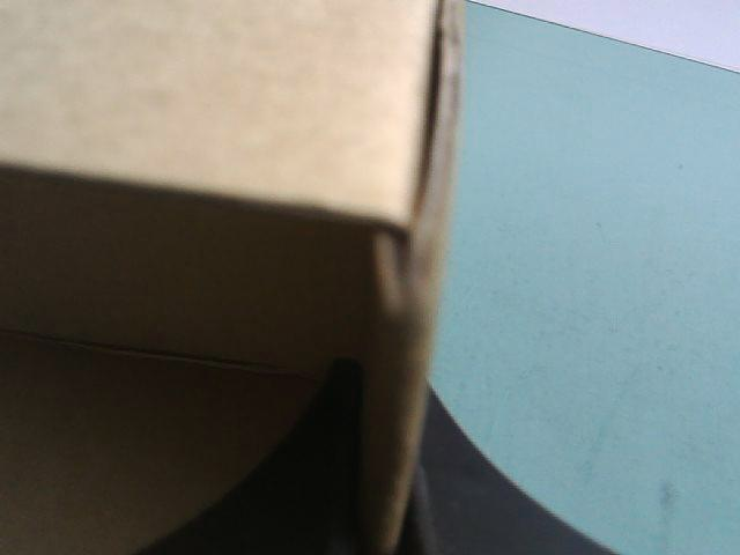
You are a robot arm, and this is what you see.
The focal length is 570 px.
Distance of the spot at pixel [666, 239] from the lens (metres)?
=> 0.327 metres.
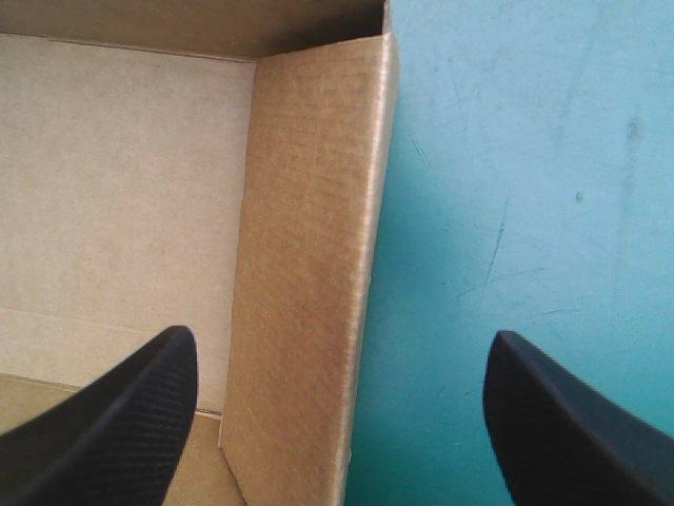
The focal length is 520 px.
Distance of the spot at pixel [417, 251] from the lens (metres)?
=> 0.250 metres.
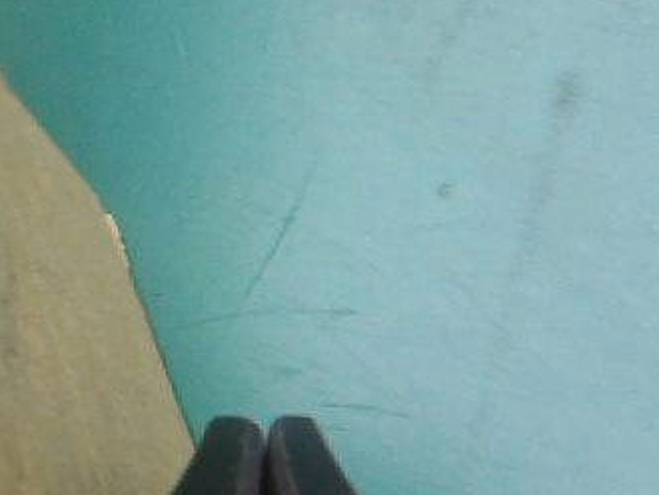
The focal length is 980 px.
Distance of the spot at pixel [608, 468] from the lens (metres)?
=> 0.218 metres.
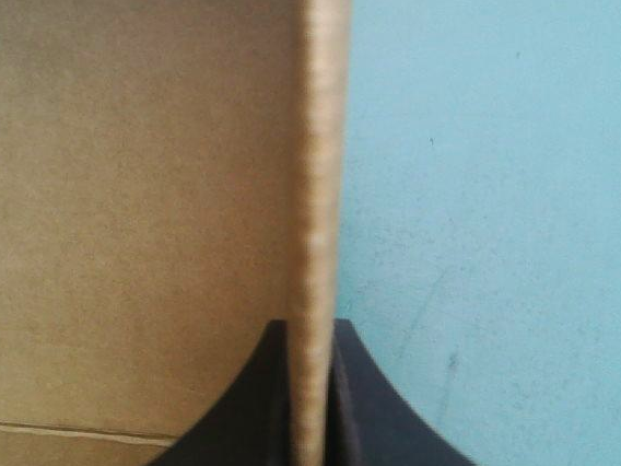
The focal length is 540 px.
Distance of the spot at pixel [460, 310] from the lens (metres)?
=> 0.346 metres.
